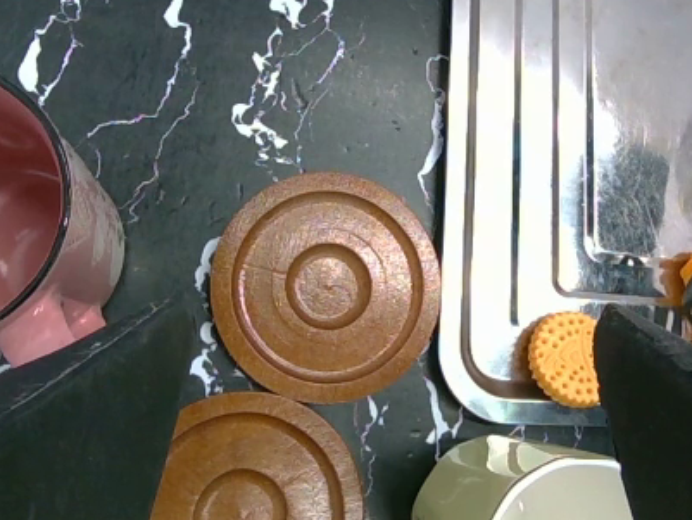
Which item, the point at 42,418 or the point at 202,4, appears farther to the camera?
the point at 202,4

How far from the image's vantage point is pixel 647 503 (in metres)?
0.116

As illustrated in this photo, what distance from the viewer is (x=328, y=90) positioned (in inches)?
13.58

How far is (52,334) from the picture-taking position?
0.207m

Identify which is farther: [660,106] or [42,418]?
[660,106]

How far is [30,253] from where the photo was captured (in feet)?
1.008

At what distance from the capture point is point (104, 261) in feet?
0.881

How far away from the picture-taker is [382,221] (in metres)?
0.331

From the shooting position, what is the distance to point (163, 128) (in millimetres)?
329

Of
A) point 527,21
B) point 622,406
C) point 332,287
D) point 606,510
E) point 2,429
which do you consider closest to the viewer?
point 2,429

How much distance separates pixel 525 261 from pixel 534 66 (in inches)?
4.34

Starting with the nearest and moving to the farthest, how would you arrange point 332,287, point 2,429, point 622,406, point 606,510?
point 2,429
point 622,406
point 606,510
point 332,287

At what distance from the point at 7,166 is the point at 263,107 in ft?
0.383

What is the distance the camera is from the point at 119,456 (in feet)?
0.377

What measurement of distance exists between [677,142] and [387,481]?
0.817ft

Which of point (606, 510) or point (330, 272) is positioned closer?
point (606, 510)

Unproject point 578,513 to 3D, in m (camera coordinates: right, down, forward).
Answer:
(0.079, 0.086, 0.227)

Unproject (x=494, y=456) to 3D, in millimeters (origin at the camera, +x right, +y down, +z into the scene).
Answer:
(60, 79, 272)

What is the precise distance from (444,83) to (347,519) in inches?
8.73

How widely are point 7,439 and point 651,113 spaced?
37.9cm

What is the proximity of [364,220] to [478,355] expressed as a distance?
0.291 feet

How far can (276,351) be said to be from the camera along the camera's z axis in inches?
12.42

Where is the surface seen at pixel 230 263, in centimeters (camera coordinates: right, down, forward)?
(-5.2, 0.1, 31.6)
